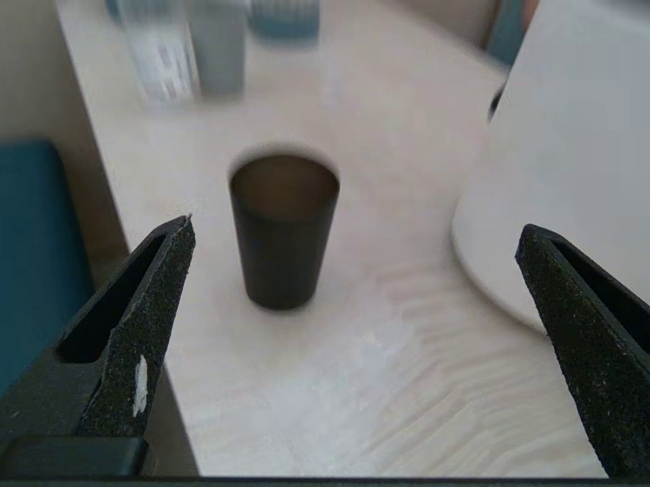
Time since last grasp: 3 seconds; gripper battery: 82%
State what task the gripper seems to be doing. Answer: The open gripper seems to be approaching a dark cup on the table, perhaps to pick it up.
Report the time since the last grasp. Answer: The last grasp was 3 seconds ago.
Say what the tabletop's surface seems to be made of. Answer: The tabletop seems to be made of pale wood or a wood-look laminate.
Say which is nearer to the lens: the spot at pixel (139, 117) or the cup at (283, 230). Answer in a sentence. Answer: That's the cup at (283, 230).
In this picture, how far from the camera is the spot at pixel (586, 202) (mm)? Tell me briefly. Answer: 285 millimetres or so.
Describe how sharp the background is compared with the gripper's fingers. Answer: Blurry background, sharper gripper fingers.
